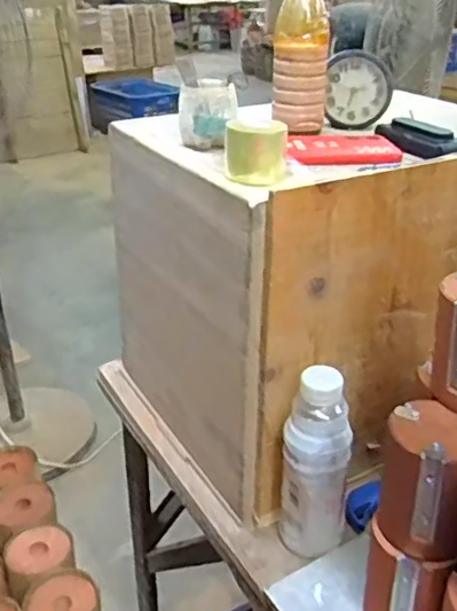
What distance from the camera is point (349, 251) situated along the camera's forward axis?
62.1 cm

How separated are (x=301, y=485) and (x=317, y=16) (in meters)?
0.484

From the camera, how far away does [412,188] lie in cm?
62.6

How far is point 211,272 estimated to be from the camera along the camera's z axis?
2.161 ft

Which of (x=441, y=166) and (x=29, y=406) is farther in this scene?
(x=29, y=406)

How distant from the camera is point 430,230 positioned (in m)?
0.675

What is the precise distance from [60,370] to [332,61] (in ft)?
6.295

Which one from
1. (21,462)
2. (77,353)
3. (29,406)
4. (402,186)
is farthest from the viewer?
(77,353)

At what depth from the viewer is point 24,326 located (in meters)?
2.726

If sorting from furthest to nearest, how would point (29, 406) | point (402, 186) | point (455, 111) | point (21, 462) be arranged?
1. point (29, 406)
2. point (21, 462)
3. point (455, 111)
4. point (402, 186)

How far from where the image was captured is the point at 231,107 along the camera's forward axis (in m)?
0.684

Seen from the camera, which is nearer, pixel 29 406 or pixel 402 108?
pixel 402 108

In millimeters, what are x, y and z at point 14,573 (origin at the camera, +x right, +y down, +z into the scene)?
(-263, 327, 867)

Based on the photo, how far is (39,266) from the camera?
285.0 cm

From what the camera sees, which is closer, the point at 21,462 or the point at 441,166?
the point at 441,166

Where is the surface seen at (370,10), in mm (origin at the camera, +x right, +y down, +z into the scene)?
(323, -669, 1433)

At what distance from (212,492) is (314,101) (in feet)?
1.496

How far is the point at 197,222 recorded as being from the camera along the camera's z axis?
2.161 feet

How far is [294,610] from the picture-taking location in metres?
0.633

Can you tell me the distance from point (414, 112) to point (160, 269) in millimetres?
400

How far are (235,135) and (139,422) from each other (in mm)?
444

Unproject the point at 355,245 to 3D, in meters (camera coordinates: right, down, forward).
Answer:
(0.121, -0.057, 0.622)

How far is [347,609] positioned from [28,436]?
1.437 metres
